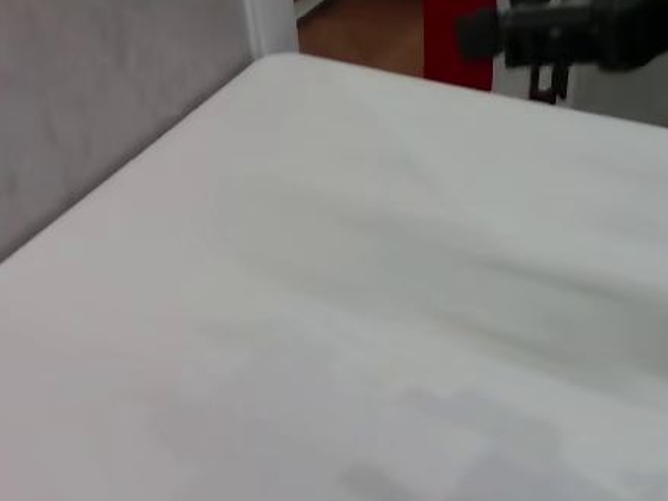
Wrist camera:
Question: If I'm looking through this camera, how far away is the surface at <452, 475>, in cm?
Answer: Roughly 46.0 centimeters

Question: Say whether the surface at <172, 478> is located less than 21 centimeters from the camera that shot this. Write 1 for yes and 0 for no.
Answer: 0

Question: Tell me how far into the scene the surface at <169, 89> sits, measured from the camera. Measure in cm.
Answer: Roughly 73.5 centimeters

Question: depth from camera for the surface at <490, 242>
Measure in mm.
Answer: Roughly 598 millimeters

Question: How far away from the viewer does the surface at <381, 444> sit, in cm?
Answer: Roughly 47.9 centimeters

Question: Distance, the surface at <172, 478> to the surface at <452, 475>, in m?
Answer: Roughly 0.141 meters

